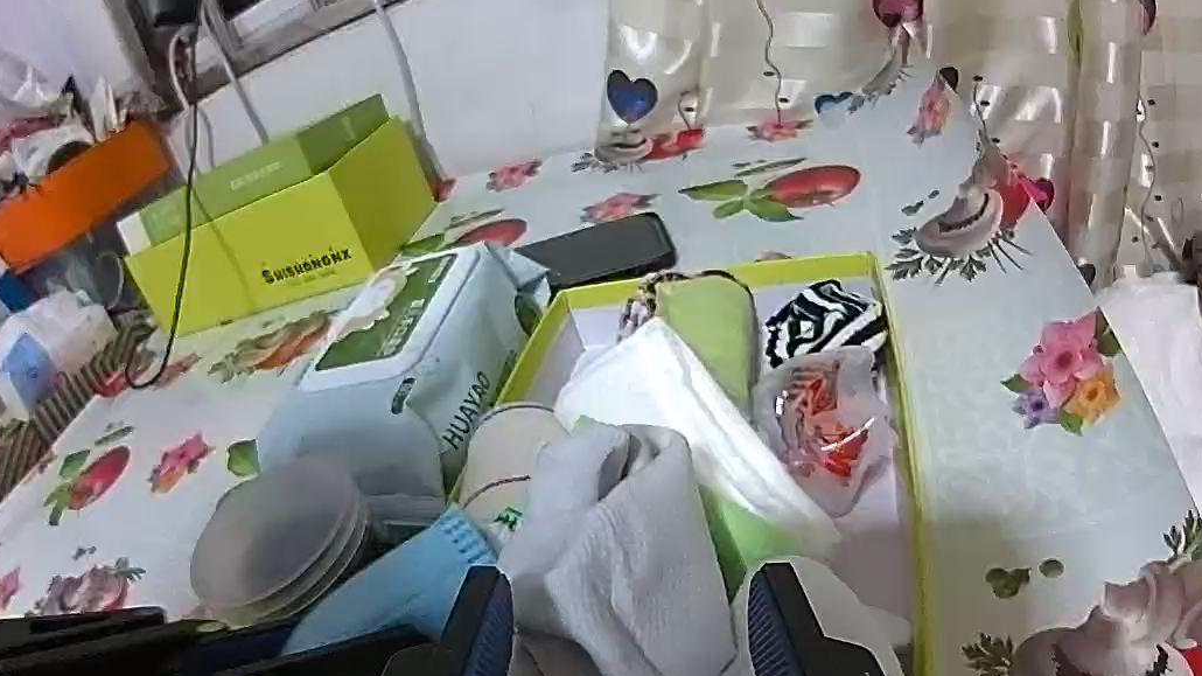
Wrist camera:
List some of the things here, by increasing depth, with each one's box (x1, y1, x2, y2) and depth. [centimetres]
small clear plastic bag: [753, 347, 895, 517], 22.3 cm
white folded cloth: [555, 318, 839, 557], 22.5 cm
wet wipes package: [258, 245, 546, 497], 26.8 cm
black smartphone: [517, 212, 677, 292], 42.9 cm
yellow green box: [127, 118, 434, 335], 51.5 cm

